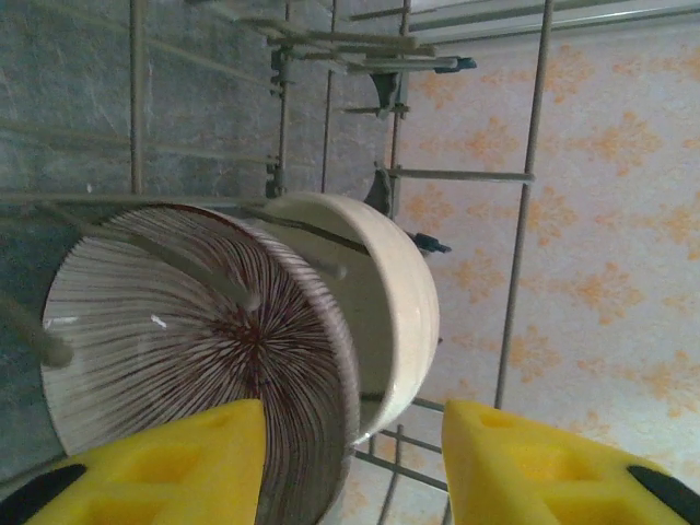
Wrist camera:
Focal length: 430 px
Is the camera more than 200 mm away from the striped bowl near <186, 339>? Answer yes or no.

No

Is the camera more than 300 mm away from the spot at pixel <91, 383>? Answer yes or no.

No

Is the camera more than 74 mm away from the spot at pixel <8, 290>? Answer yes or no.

Yes

